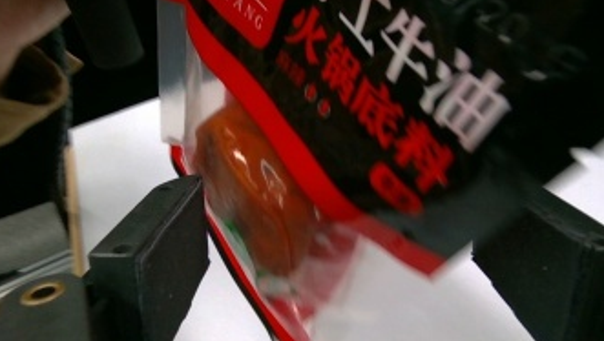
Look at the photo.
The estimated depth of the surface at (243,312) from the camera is 25 centimeters.
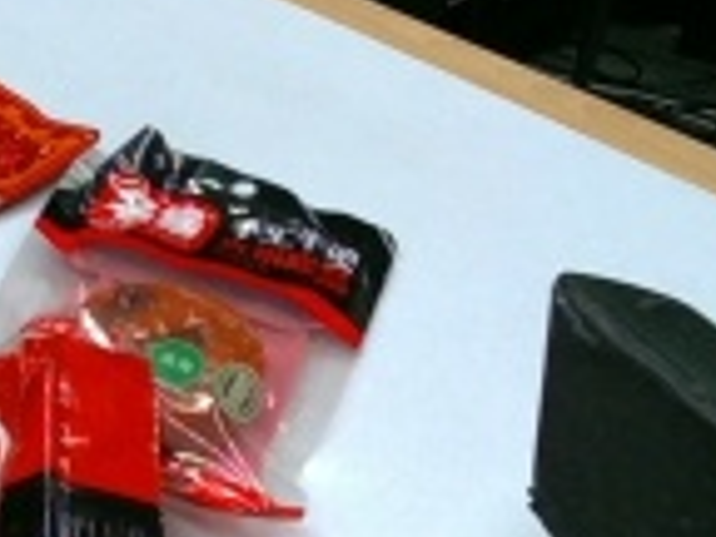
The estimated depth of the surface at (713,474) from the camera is 8 centimeters.
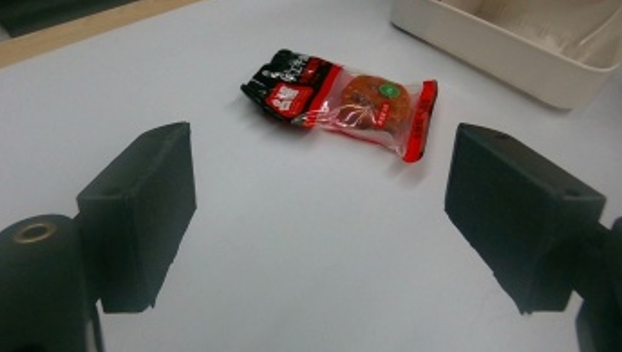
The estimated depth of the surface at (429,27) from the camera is 41 centimeters.
